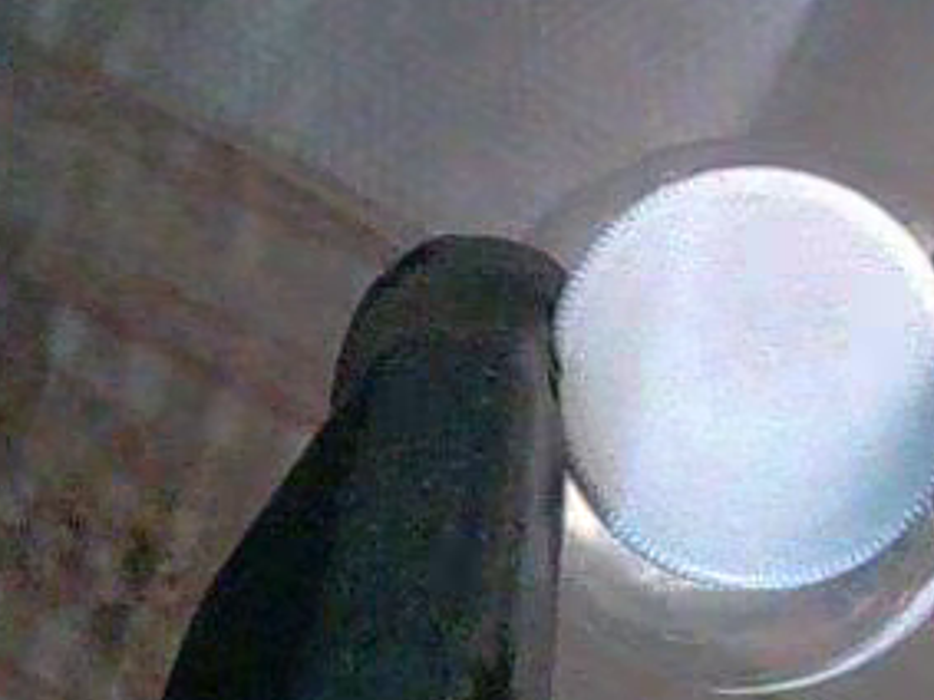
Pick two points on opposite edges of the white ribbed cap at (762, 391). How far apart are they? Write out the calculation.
True size ≈ 2.8 cm
Endpoints: (740, 170), (782, 584)
Apparent size = √((782 − 740)² + (584 − 170)²) = 416 px
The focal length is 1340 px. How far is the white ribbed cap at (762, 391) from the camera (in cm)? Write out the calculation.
Distance from the camera = focal length × true size / apparent size = 1340 × 2.8 / 416 = 9.0 cm
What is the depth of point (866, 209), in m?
0.091
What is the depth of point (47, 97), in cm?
74.8
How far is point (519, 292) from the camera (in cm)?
9.2
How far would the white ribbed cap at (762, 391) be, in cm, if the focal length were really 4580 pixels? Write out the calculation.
Distance from the camera = focal length × true size / apparent size = 4580 × 2.8 / 416 = 30.8 cm
